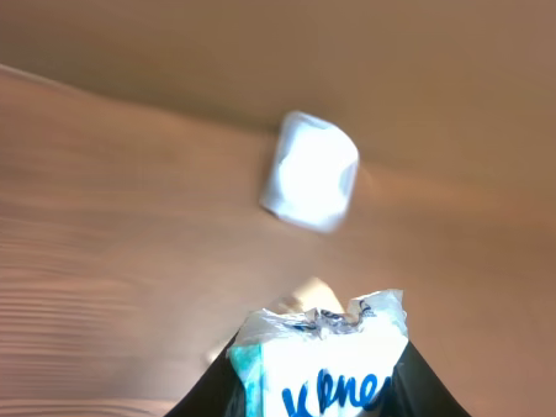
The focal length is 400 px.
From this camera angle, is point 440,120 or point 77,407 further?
point 440,120

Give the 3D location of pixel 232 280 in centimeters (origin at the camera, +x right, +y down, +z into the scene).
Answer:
(-5.7, 9.2, 52.3)

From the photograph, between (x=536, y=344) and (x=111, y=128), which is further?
(x=536, y=344)

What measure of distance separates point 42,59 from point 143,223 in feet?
0.91

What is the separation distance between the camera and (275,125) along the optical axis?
638mm

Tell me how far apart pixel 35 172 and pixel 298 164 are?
12.74 inches

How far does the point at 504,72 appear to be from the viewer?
1.642 feet

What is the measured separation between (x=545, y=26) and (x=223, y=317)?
1.706ft

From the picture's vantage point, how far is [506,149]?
644 millimetres

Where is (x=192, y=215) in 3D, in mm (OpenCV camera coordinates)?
(-112, 9, 548)

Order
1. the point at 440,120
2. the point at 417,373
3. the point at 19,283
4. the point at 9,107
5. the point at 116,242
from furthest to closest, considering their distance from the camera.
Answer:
the point at 440,120 → the point at 9,107 → the point at 116,242 → the point at 19,283 → the point at 417,373

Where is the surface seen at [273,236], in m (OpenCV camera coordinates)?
(-0.006, 0.039, 0.570)

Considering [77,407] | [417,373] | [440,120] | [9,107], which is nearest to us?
[417,373]

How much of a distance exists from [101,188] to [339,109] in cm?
34.3

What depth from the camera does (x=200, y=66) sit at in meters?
0.55

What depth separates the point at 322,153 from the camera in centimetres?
55.5

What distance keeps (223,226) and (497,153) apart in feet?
1.57

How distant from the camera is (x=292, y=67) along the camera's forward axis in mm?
534

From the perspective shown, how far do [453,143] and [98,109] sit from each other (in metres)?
0.54

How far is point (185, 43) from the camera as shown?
524mm

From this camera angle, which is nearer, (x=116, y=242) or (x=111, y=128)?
(x=116, y=242)

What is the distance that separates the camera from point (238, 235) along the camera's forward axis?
55.4cm

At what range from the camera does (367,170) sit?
0.68 meters
